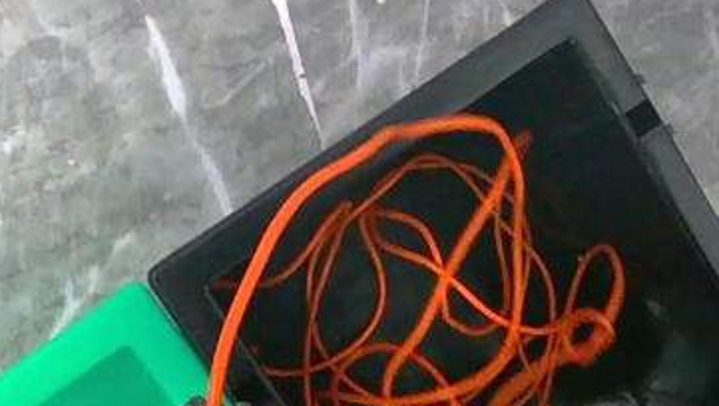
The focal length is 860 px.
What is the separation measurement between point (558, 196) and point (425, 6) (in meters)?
0.077

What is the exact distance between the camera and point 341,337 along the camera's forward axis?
0.266m

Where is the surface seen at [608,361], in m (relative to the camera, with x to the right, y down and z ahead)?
(0.078, 0.051, 0.279)

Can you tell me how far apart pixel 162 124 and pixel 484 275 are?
0.112 meters

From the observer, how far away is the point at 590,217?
0.808 ft

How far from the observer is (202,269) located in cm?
18.4

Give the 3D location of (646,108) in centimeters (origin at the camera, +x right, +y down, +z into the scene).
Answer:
(6.5, -2.1, 21.2)

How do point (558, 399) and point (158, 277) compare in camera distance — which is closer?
point (158, 277)

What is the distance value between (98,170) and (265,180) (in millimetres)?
51

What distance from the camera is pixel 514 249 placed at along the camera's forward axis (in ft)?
0.906

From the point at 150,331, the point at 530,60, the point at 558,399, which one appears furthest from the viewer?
the point at 558,399

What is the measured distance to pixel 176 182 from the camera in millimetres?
263

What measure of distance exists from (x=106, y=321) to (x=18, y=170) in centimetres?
9.4

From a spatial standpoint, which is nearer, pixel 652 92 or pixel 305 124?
pixel 305 124

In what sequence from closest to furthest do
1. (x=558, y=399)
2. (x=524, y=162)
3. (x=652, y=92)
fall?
(x=524, y=162) < (x=558, y=399) < (x=652, y=92)

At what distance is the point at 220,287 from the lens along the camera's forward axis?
190 millimetres

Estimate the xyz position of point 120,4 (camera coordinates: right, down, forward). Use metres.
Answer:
(-0.073, -0.060, 0.263)

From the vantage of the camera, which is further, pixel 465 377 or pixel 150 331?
pixel 465 377

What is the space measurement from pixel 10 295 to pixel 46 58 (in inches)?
2.84

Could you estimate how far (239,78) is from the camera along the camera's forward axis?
27.0 centimetres

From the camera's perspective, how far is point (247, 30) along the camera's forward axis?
0.892 feet

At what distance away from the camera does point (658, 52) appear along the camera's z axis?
0.304 m

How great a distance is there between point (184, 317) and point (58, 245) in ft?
0.293
